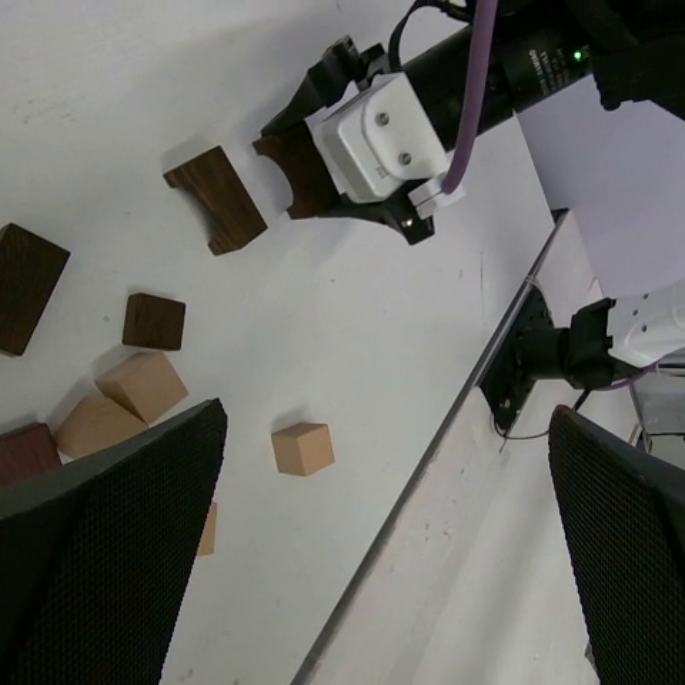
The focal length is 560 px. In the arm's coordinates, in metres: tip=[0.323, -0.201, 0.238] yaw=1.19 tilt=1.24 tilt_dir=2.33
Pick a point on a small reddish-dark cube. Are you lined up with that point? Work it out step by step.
Small reddish-dark cube: at (23, 453)
Going straight down, the gripper lands at: (82, 418)
Gap right in the picture: about -0.021 m
Gap up in the picture: about -0.017 m
Picture right, in the arm's axes = (cos(yaw), sin(yaw)) = (cos(1.19), sin(1.19)) = (0.372, 0.928)
Picture up, in the arm's axes = (-sin(yaw), cos(yaw)) = (-0.928, 0.372)
Move = gap right * picture right + gap up * picture up = -0.021 * (0.372, 0.928) + (-0.017) * (-0.928, 0.372) = (0.008, -0.026) m
New position = tip + move = (0.323, -0.201) + (0.008, -0.026) = (0.331, -0.227) m
Distance to move = sqrt(0.008^2 + (-0.026)^2) = 0.027 m
Lined up (within 0.02 m)? 0.027 >= 0.02, so no
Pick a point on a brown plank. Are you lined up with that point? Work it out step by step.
Brown plank: at (6, 298)
Going straight down, the gripper lands at: (82, 418)
Gap right in the picture: about -0.036 m
Gap up in the picture: about 0.056 m
Picture right, in the arm's axes = (cos(yaw), sin(yaw)) = (cos(1.19), sin(1.19)) = (0.372, 0.928)
Picture up, in the arm's axes = (-sin(yaw), cos(yaw)) = (-0.928, 0.372)
Move = gap right * picture right + gap up * picture up = -0.036 * (0.372, 0.928) + 0.056 * (-0.928, 0.372) = (-0.065, -0.013) m
New position = tip + move = (0.323, -0.201) + (-0.065, -0.013) = (0.258, -0.214) m
Distance to move = sqrt((-0.065)^2 + (-0.013)^2) = 0.066 m
Lined up (within 0.02 m)? 0.066 >= 0.02, so no
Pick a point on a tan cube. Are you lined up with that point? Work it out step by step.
Tan cube: at (301, 445)
Going straight down, the gripper lands at: (82, 418)
Gap right in the picture: about 0.144 m
Gap up in the picture: about -0.015 m
Picture right, in the arm's axes = (cos(yaw), sin(yaw)) = (cos(1.19), sin(1.19)) = (0.372, 0.928)
Picture up, in the arm's axes = (-sin(yaw), cos(yaw)) = (-0.928, 0.372)
Move = gap right * picture right + gap up * picture up = 0.144 * (0.372, 0.928) + (-0.015) * (-0.928, 0.372) = (0.067, 0.128) m
New position = tip + move = (0.323, -0.201) + (0.067, 0.128) = (0.390, -0.073) m
Distance to move = sqrt(0.067^2 + 0.128^2) = 0.144 m
Lined up (within 0.02 m)? 0.144 >= 0.02, so no
